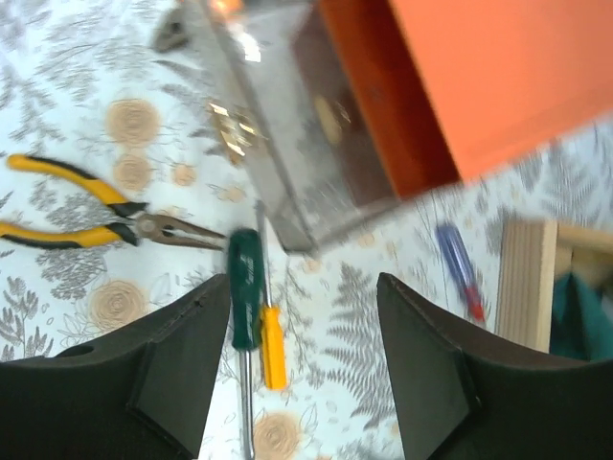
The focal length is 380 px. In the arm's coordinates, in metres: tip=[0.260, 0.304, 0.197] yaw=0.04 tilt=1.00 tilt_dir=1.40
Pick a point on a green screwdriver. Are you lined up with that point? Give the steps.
Green screwdriver: at (244, 287)
Spot straight below the gripper: (244, 275)
Gap right in the image: about 0.000 m
Gap up in the image: about -0.009 m
Image right, in the arm's axes = (cos(yaw), sin(yaw)) = (cos(0.04), sin(0.04)) = (0.999, 0.040)
Image up, in the arm's axes = (-sin(yaw), cos(yaw)) = (-0.040, 0.999)
Move = gap right * image right + gap up * image up = 0.000 * (0.999, 0.040) + (-0.009) * (-0.040, 0.999) = (0.000, -0.009) m
Goal = tip + move = (0.260, 0.304) + (0.000, -0.009) = (0.260, 0.295) m
Length of the move = sqrt(0.000^2 + (-0.009)^2) = 0.009 m
Lined up (within 0.02 m)? 0.009 < 0.02, so yes
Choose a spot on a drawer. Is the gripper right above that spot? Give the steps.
Drawer: at (287, 144)
Spot straight below the gripper: (244, 275)
Gap right in the image: about 0.039 m
Gap up in the image: about 0.118 m
Image right, in the arm's axes = (cos(yaw), sin(yaw)) = (cos(0.04), sin(0.04)) = (0.999, 0.040)
Image up, in the arm's axes = (-sin(yaw), cos(yaw)) = (-0.040, 0.999)
Move = gap right * image right + gap up * image up = 0.039 * (0.999, 0.040) + 0.118 * (-0.040, 0.999) = (0.034, 0.119) m
Goal = tip + move = (0.260, 0.304) + (0.034, 0.119) = (0.294, 0.423) m
Length of the move = sqrt(0.034^2 + 0.119^2) = 0.124 m
Lined up (within 0.02 m)? 0.124 >= 0.02, so no
